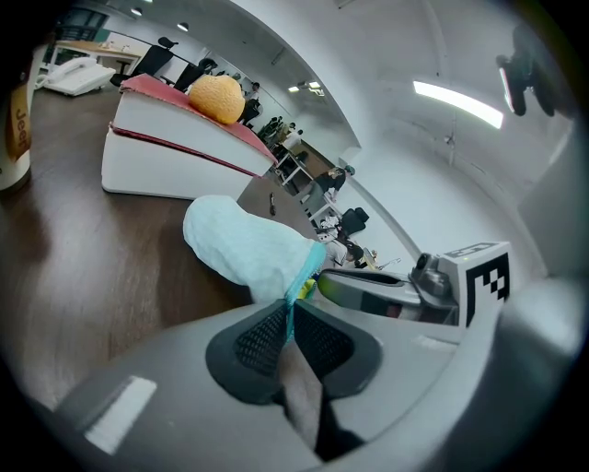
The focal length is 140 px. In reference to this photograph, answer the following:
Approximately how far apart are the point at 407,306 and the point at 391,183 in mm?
2980

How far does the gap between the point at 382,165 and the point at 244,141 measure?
3.229 metres

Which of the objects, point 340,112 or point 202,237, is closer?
point 202,237

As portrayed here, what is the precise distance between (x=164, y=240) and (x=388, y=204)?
9.484 ft

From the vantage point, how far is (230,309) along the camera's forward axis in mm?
158

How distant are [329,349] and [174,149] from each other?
0.260 metres

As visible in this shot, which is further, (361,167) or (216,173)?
(361,167)

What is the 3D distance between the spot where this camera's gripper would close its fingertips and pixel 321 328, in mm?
38

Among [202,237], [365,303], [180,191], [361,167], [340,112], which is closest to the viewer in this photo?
[365,303]

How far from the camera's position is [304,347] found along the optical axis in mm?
91

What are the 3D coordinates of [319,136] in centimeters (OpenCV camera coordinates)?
(94.9, -307.3, 384.0)

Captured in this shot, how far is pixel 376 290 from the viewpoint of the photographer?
0.105 m

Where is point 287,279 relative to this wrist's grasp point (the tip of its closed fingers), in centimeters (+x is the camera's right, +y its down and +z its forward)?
(-1.0, -1.3, 0.5)

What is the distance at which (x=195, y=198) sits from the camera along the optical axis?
0.221 meters

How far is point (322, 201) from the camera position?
2.891 meters

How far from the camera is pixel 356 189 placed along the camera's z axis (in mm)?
2756

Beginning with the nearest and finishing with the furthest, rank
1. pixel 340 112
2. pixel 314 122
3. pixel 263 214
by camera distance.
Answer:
pixel 263 214
pixel 340 112
pixel 314 122

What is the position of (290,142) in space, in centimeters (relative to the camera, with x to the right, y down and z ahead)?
(1.0, -304.6, 415.3)

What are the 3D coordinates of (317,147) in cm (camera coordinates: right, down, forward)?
(82.9, -262.0, 381.7)

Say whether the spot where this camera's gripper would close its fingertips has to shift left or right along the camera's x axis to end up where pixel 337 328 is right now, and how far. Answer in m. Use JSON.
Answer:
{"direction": "right", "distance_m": 0.017}

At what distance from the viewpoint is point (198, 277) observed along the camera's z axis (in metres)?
0.154

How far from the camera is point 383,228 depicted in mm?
2226

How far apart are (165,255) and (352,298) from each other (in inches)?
8.46

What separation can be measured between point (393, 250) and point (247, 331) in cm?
265.3

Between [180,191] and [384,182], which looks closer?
[180,191]

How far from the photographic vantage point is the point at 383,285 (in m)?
0.112

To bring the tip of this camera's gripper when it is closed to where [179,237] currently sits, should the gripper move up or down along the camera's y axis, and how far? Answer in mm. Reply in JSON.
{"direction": "up", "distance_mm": 47}
